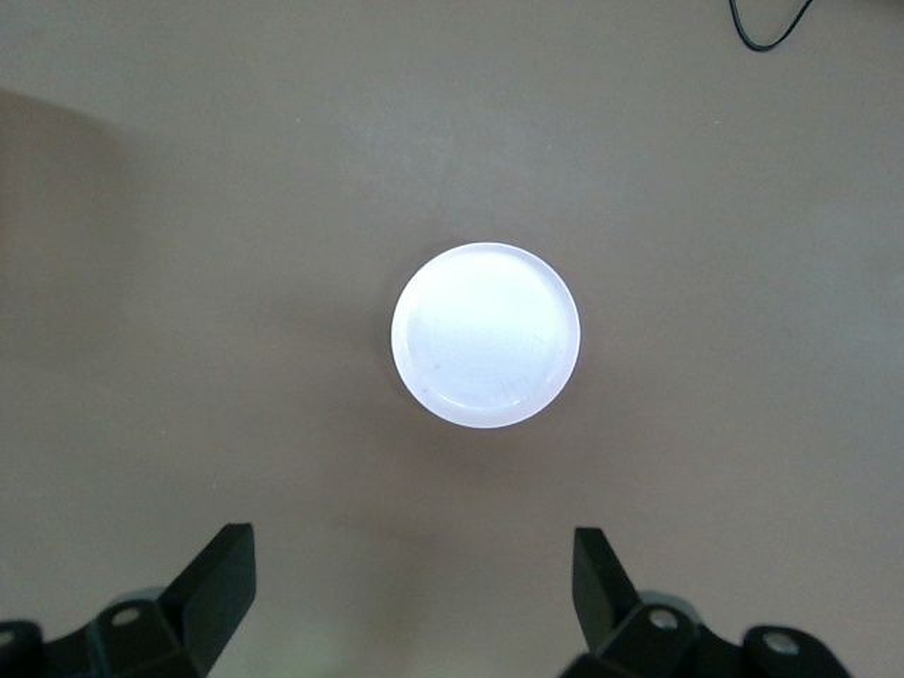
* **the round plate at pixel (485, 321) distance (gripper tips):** 39.6 centimetres
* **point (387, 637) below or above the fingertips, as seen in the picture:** below
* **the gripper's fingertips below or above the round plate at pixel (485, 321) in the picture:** below
